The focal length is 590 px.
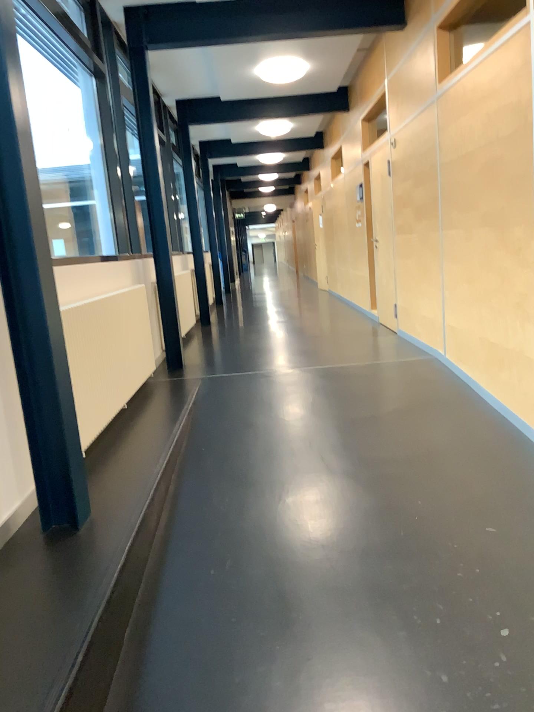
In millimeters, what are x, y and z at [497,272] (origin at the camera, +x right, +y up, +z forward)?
(1417, 462, 3598)

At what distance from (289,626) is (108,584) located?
64 cm

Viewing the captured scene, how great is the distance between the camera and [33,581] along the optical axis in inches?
79.1

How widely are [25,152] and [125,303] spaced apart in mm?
1832

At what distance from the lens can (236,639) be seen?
6.60 ft

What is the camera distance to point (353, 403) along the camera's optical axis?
13.5 feet

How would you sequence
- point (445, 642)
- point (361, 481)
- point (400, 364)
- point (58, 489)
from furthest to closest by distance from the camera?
point (400, 364), point (361, 481), point (58, 489), point (445, 642)

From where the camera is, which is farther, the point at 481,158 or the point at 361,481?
the point at 481,158

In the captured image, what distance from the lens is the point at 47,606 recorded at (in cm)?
186

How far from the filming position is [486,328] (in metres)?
3.85

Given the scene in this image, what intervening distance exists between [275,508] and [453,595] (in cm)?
96

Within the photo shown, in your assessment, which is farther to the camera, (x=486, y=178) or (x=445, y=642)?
(x=486, y=178)

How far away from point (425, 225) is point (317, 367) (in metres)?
1.52

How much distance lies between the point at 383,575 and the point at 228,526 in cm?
78

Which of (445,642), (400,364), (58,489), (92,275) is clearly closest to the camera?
(445,642)

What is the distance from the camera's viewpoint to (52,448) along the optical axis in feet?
7.85

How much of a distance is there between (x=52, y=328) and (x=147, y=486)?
0.93 m

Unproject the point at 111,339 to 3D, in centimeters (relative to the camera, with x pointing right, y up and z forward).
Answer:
(-99, 6, 377)

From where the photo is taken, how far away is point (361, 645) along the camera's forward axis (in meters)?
1.94

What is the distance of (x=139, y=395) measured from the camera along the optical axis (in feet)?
14.4

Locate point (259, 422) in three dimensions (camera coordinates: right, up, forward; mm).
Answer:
(-47, -494, 3902)

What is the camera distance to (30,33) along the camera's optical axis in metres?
3.62

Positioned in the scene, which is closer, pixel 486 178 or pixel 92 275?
pixel 486 178
